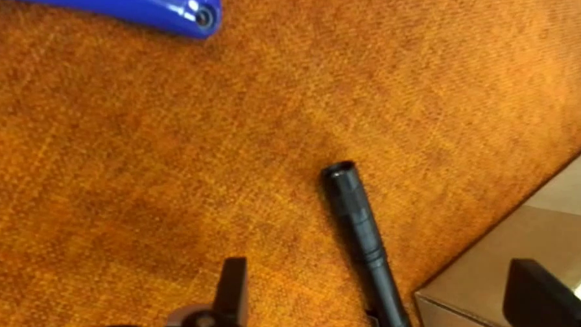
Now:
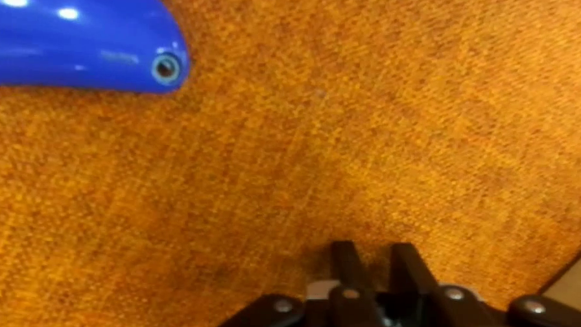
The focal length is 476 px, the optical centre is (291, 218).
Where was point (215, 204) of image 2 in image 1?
[224, 142]
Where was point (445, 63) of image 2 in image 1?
[411, 55]
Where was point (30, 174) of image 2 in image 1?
[74, 90]
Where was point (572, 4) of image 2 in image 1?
[503, 27]
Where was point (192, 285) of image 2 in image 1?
[198, 210]
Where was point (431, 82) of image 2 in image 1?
[400, 69]
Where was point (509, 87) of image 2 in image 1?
[453, 84]
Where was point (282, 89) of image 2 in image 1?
[288, 53]
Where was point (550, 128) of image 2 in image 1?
[479, 122]
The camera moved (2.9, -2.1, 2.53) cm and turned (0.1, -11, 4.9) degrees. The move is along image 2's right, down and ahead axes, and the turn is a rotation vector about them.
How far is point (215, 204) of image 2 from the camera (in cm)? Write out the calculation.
Match in image 1: (224, 142)
Lens distortion: small
Corrected for the turn = (224, 142) rotated by (-0.1, 11, -4.9) degrees = (310, 146)
Shift in x = 310 - 215 = 95 px
Pixels from centre = 310 - 291 = 19 px
Depth = (focal length * move right - pixels from centre * move ahead) / shift = (476 * 2.9 - 19 * 2.53) / 95 = (1380.4 - 48.07) / 95 = 1332.33 / 95 = 14.0 cm
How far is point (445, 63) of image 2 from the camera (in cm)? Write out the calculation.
Match in image 1: (411, 55)
Lens distortion: small
Corrected for the turn = (411, 55) rotated by (-0.1, 11, -4.9) degrees = (498, 31)
Shift in x = 498 - 445 = 53 px
Pixels from centre = 498 - 291 = 207 px
Depth = (focal length * move right - pixels from centre * move ahead) / shift = (476 * 2.9 - 207 * 2.53) / 53 = (1380.4 - 523.71) / 53 = 856.69 / 53 = 16.2 cm
